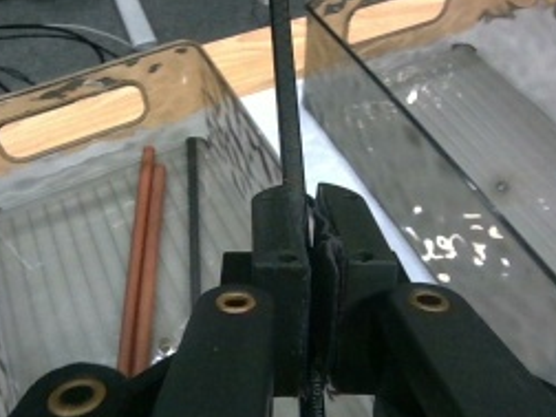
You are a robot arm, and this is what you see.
point (20, 173) depth value ... 10.9 in.
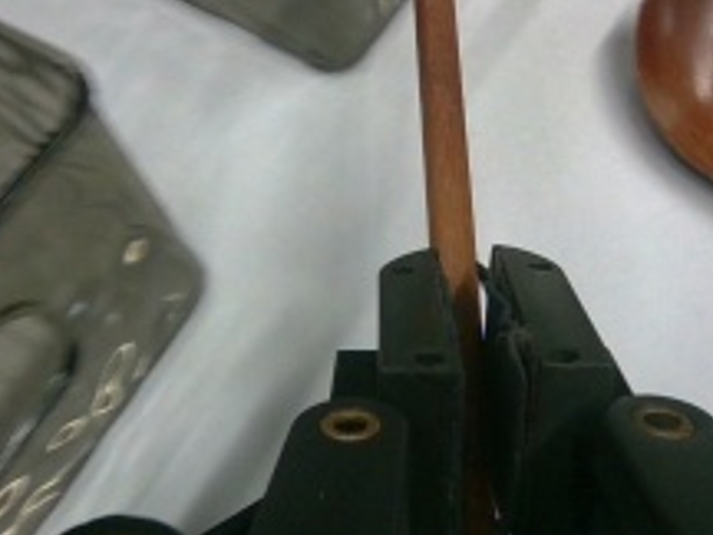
point (315, 430) depth value ... 2.8 in.
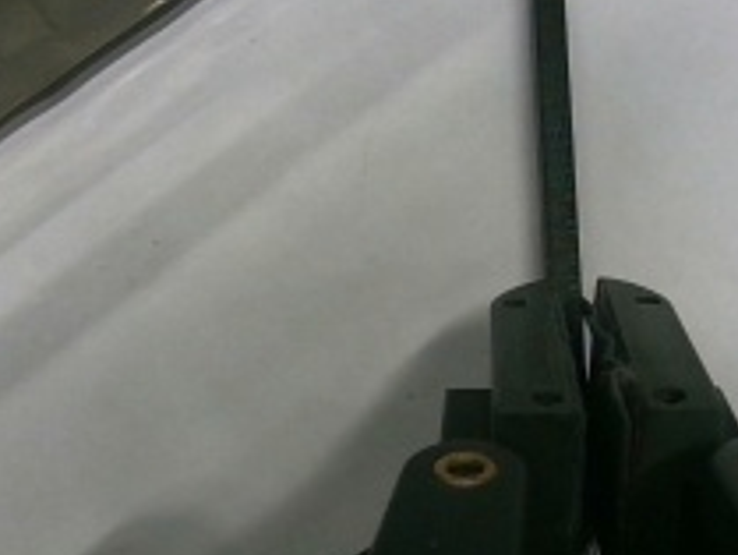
point (135, 93) depth value ... 5.3 in.
